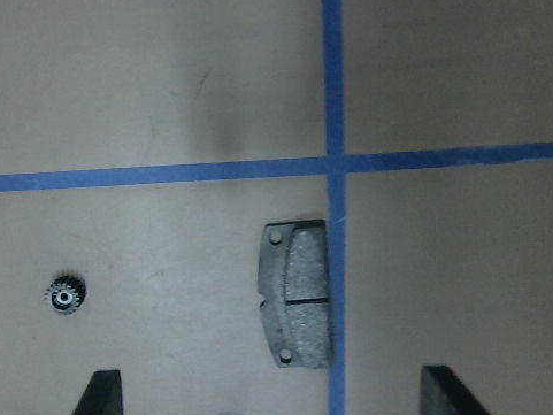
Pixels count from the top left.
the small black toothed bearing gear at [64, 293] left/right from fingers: Left: 0.114 metres
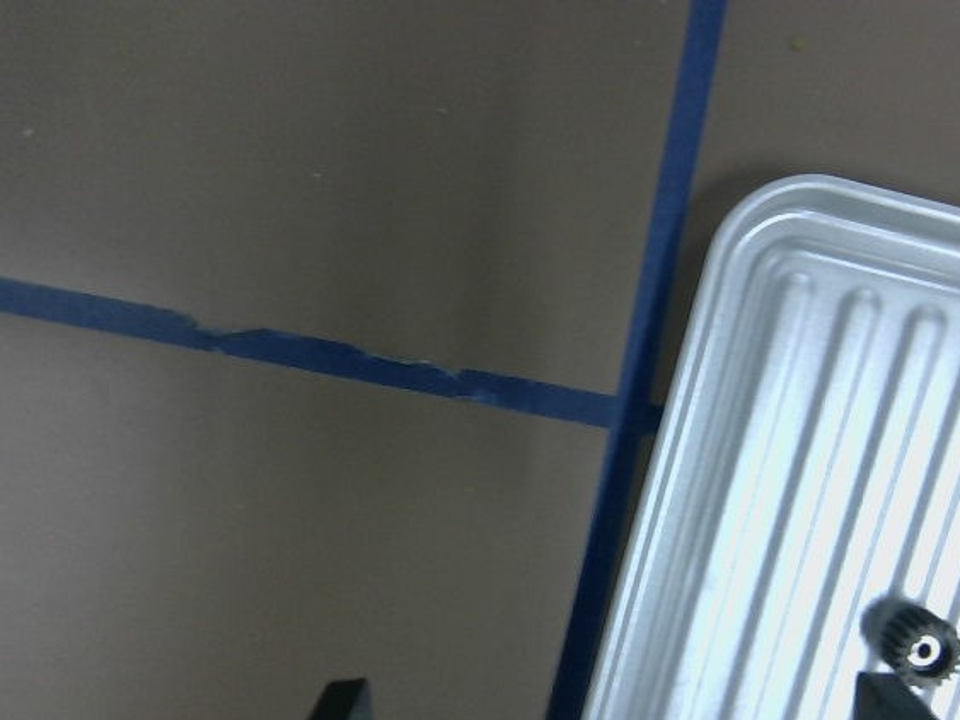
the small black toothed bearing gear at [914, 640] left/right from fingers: Right: 0.095 metres
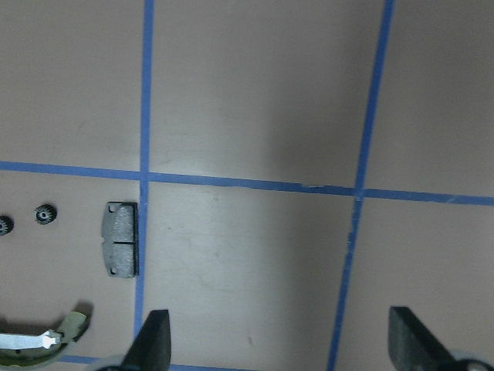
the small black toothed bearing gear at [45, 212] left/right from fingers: Left: 0.243 metres
